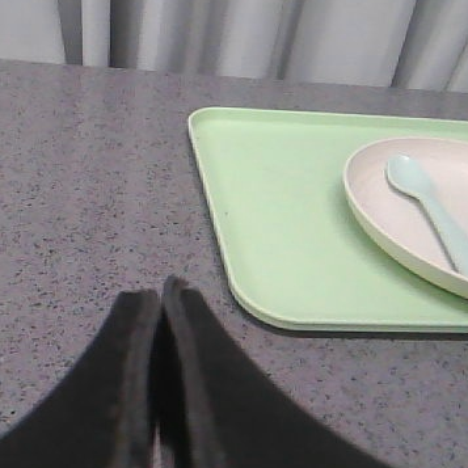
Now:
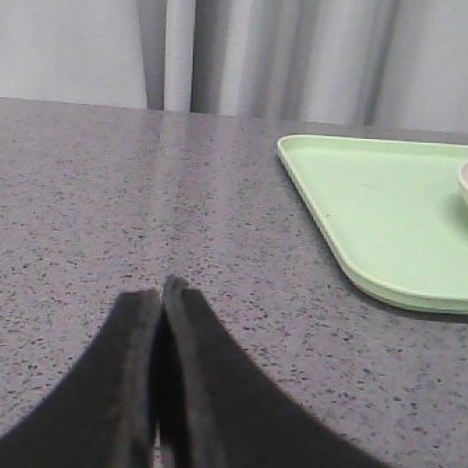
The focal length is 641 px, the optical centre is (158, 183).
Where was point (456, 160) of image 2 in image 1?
[353, 131]
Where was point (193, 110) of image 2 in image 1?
[111, 64]
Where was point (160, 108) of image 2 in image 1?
[78, 61]
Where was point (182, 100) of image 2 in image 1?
[100, 51]
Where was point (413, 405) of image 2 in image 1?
hidden
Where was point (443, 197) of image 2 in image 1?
[332, 183]
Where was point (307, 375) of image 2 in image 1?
hidden
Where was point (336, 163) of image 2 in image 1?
[243, 137]
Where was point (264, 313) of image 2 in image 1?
hidden
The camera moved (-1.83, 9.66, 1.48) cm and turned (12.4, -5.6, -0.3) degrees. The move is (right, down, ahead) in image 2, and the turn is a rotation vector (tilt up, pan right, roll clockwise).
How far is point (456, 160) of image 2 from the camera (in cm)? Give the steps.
Match in image 1: (353, 131)
Lens distortion: small
With the camera's turn undone = (353, 131) rotated by (-12.4, 5.6, 0.3) degrees = (425, 272)
Shift in y = 272 - 160 = 112 px
Pixels from centre = 272 - 183 = 89 px
Depth = (focal length * move down - pixels from centre * move ahead) / shift = (641 * 9.66 - 89 * 1.48) / 112 = (6192.06 - 131.72) / 112 = 6060.34 / 112 = 54.1 cm
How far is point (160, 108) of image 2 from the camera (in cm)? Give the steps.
Match in image 1: (78, 61)
Lens distortion: small
With the camera's turn undone = (78, 61) rotated by (-12.4, 5.6, 0.3) degrees = (142, 201)
Shift in y = 201 - 108 = 93 px
Pixels from centre = 201 - 183 = 18 px
Depth = (focal length * move down - pixels from centre * move ahead) / shift = (641 * 9.66 - 18 * 1.48) / 93 = (6192.06 - 26.64) / 93 = 6165.42 / 93 = 66.3 cm
